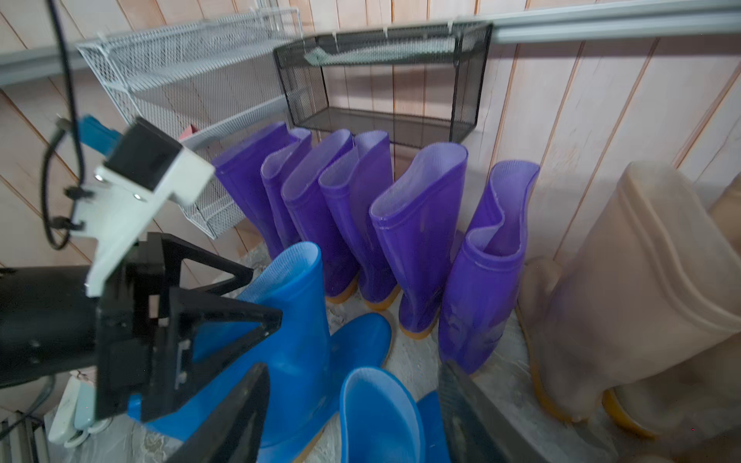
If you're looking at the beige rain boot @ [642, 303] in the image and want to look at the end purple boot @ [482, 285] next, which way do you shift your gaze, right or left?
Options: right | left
left
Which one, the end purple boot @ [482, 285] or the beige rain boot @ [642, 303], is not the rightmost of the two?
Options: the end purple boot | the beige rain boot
the end purple boot
